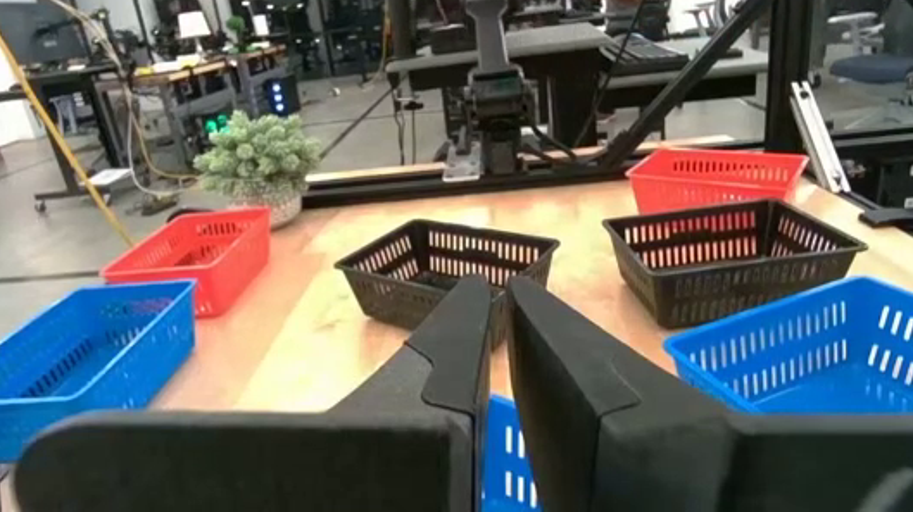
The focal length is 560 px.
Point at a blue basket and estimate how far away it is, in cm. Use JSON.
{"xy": [100, 328], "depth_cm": 47.6}
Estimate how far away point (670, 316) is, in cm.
40.7
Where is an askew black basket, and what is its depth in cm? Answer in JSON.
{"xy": [423, 245], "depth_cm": 54.0}
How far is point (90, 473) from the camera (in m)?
0.036
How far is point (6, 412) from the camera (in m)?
0.332
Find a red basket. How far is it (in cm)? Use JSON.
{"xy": [207, 238], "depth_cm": 64.0}
